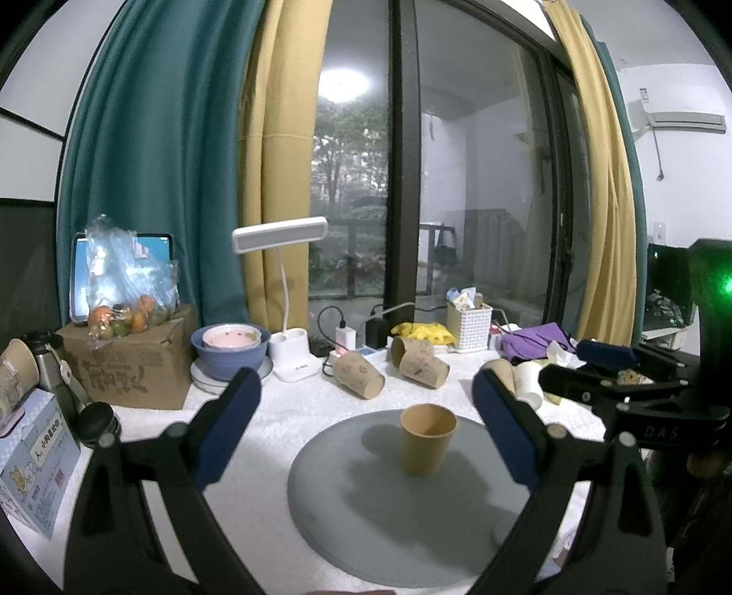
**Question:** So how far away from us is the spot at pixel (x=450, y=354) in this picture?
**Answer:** ~27.4 inches

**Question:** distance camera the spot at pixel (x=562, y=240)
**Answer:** ~42.3 inches

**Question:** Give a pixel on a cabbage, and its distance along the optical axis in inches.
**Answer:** I can't spot any cabbage.

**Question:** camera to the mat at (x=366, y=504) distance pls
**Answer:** ~10.2 inches

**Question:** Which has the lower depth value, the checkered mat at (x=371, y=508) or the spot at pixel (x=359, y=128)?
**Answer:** This image doesn't seem to have a checkered mat in it.

